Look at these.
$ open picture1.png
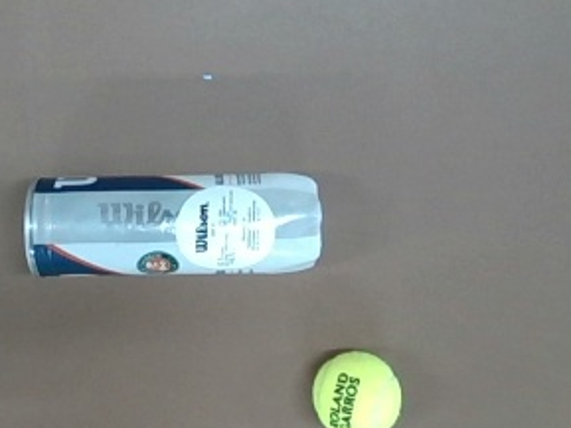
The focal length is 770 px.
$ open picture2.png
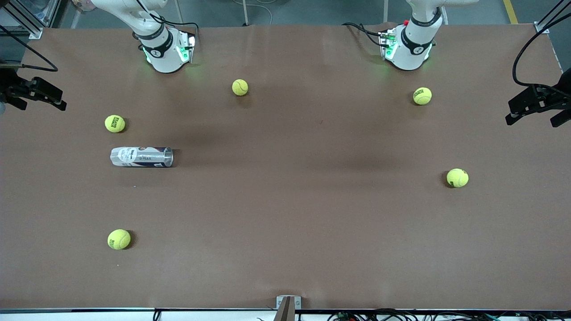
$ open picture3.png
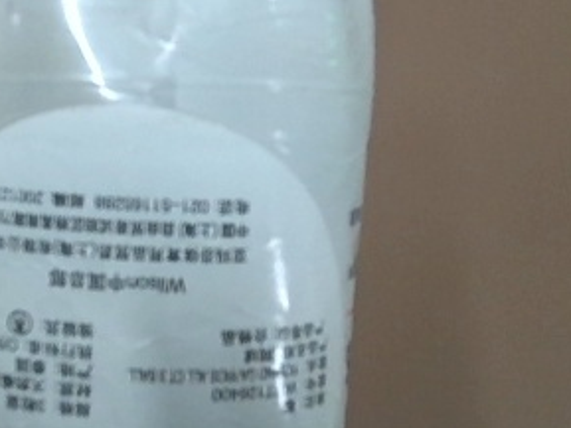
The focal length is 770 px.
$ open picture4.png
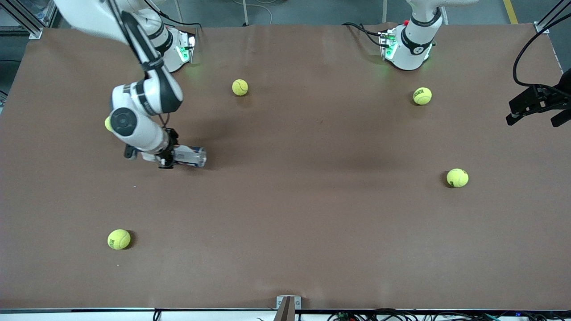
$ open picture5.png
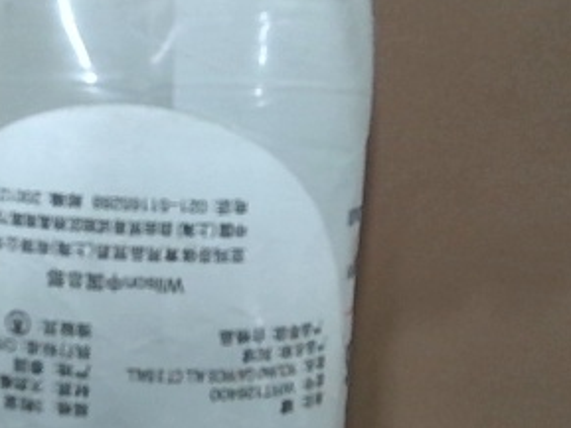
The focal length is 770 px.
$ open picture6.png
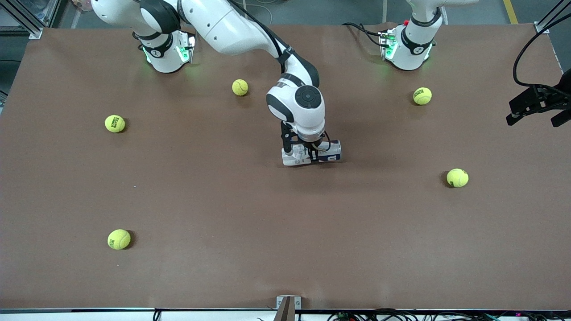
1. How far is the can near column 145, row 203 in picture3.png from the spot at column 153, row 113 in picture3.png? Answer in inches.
0.5
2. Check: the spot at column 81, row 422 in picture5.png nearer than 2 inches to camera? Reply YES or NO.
NO
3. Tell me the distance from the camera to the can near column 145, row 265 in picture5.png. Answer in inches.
3.7
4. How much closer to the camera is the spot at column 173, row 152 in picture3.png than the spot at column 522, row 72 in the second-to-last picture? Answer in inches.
3.0
